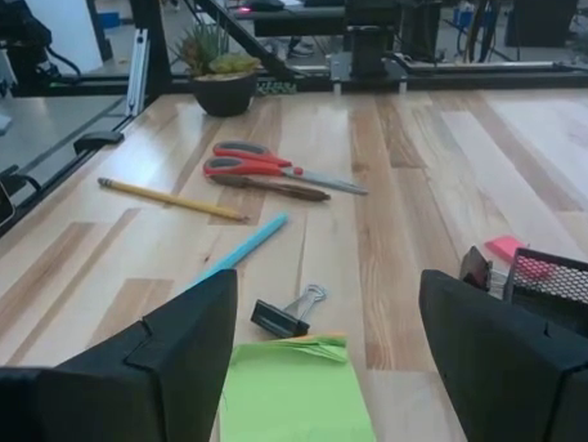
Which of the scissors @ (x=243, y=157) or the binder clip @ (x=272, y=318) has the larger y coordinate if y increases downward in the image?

the binder clip

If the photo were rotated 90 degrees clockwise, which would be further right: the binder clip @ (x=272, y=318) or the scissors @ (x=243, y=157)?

the scissors

